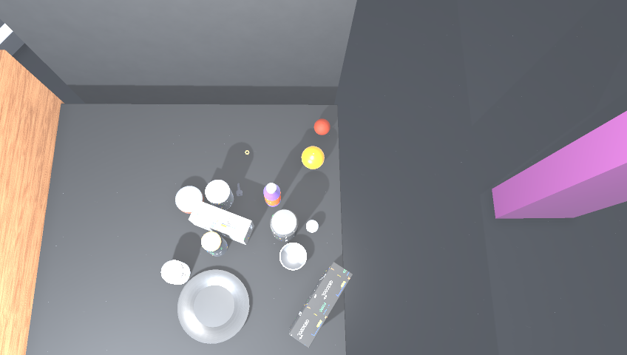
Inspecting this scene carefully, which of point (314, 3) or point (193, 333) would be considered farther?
point (193, 333)

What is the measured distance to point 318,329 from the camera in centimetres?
110.6

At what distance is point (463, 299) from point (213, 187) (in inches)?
57.66

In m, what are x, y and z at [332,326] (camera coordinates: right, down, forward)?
(0.057, 0.453, 1.396)

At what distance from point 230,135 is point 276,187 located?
308mm

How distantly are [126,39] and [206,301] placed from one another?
2.685 ft

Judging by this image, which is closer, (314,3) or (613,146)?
(314,3)

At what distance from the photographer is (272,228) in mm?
1367

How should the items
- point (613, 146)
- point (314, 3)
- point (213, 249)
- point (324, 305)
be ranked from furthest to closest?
point (613, 146), point (213, 249), point (314, 3), point (324, 305)

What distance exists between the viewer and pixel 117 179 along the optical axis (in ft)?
4.875

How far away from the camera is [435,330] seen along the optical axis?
2.203 metres

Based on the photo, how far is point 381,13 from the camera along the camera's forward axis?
2.665 metres

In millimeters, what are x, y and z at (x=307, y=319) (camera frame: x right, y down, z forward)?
(-15, 344, 1111)

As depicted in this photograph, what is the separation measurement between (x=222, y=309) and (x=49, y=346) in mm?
505

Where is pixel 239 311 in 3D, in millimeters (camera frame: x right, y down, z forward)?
(-222, 404, 1385)

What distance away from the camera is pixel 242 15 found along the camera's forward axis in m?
1.262

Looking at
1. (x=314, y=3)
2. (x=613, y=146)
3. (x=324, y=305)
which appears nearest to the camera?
(x=324, y=305)

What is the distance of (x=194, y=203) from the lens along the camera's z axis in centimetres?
144.2

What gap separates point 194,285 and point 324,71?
819mm

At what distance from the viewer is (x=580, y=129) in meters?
2.527

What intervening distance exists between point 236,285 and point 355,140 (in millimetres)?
1254

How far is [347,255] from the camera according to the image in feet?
7.478
